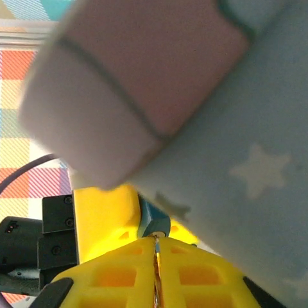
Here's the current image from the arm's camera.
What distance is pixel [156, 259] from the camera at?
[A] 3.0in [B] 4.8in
A
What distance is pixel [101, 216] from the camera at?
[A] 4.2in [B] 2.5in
A
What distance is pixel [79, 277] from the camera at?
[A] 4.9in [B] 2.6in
B
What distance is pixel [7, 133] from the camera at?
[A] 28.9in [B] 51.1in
A
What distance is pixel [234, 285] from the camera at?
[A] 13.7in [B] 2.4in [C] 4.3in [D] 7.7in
B
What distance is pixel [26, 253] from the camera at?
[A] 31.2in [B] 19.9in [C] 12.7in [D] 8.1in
D
